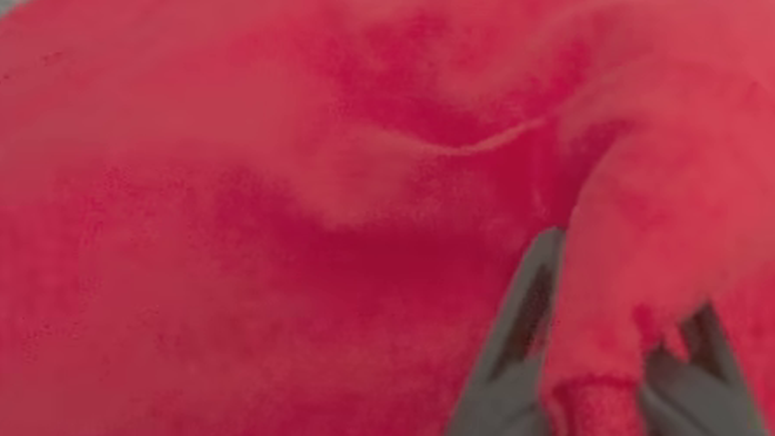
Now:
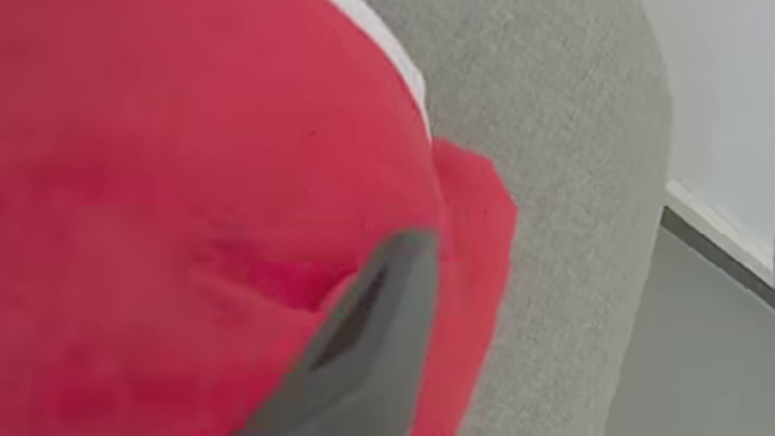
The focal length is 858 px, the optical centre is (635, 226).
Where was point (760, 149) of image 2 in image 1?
out of view
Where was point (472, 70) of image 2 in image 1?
out of view
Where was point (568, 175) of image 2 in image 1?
out of view
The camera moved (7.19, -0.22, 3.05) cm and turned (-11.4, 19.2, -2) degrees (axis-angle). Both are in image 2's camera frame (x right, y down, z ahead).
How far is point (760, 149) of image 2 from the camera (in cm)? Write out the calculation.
Match in image 1: out of view, so can't triangulate
Depth by eye: about 58.8 cm
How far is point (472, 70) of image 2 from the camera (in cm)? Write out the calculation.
Match in image 1: out of view, so can't triangulate
Depth by eye: about 29.1 cm
